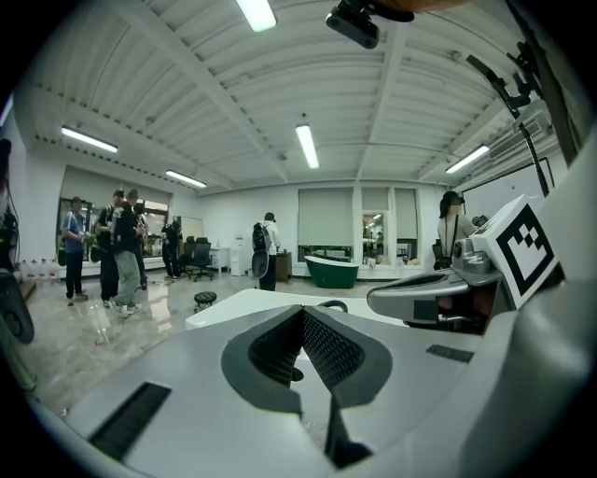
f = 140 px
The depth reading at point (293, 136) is 2.25 metres.
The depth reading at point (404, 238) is 3.47 metres.
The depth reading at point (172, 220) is 3.67 metres.
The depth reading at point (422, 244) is 3.20 metres.
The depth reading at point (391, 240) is 3.48 metres.
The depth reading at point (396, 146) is 1.93 metres.
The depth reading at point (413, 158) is 2.46 metres.
